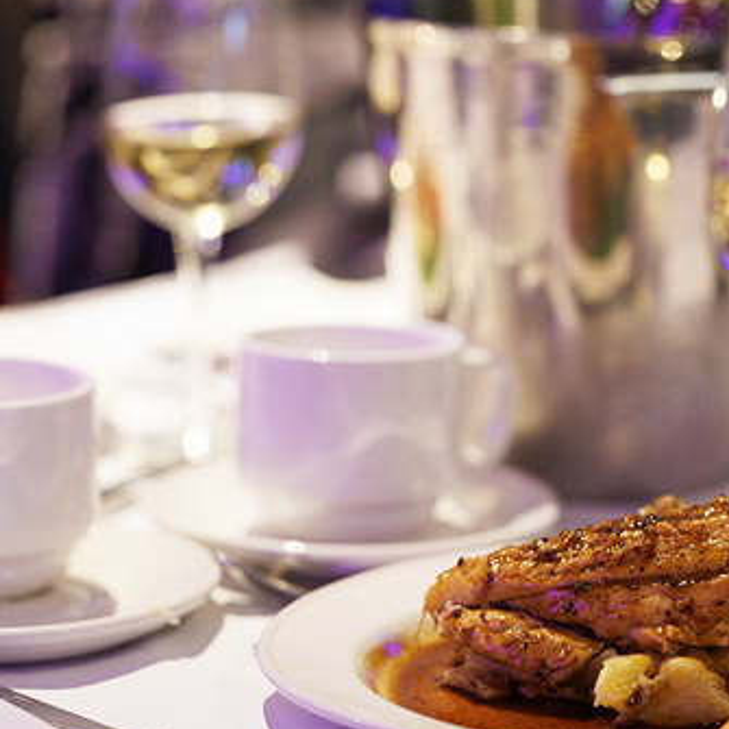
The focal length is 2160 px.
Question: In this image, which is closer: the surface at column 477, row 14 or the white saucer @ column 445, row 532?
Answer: white saucer @ column 445, row 532

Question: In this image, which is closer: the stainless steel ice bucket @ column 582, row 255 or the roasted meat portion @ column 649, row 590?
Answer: roasted meat portion

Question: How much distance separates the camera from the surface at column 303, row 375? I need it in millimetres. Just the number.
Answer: 789

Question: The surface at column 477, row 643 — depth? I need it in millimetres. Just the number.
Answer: 658

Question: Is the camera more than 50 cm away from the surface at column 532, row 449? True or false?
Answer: true

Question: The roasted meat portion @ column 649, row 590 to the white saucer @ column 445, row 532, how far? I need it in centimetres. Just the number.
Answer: 18.6

